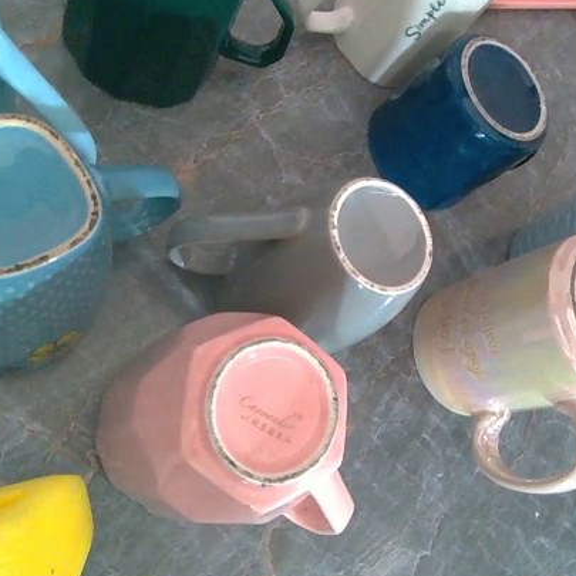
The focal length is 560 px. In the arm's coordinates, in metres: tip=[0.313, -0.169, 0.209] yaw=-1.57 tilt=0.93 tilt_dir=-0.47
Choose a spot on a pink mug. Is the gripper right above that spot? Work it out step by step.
Pink mug: at (222, 421)
Where the gripper would land: (179, 485)
Error right in the picture ≈ 0.008 m
Error up in the picture ≈ 0.019 m
Picture right, in the arm's axes = (cos(yaw), sin(yaw)) = (cos(-1.57), sin(-1.57)) = (0.001, -1.000)
Picture up, in the arm's axes = (-sin(yaw), cos(yaw)) = (1.000, 0.001)
Move = error right × picture right + error up × picture up = 0.008 × (0.001, -1.000) + 0.019 × (1.000, 0.001) = (0.019, -0.008) m
Goal = tip + move = (0.313, -0.169) + (0.019, -0.008) = (0.332, -0.177) m
Distance to move = √(0.019² + (-0.008)²) = 0.021 m
Lined up (within 0.02 m)? 0.021 ≥ 0.02, so no
